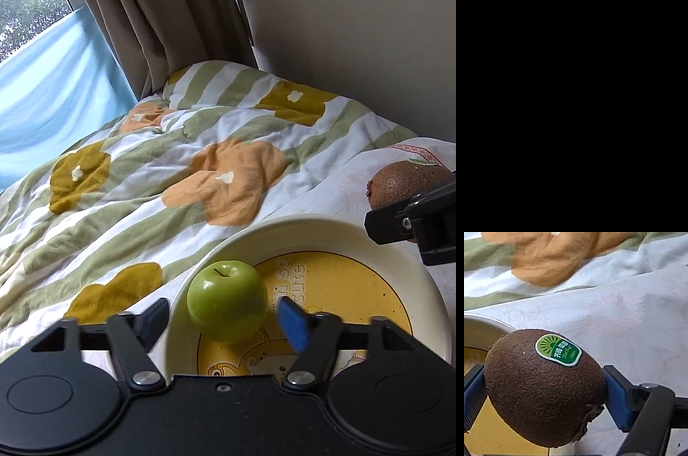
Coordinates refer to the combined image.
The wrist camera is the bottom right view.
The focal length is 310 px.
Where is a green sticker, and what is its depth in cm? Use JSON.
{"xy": [559, 350], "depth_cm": 12.2}
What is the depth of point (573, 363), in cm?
11.9
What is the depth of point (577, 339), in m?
0.26
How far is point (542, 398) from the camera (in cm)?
11.2
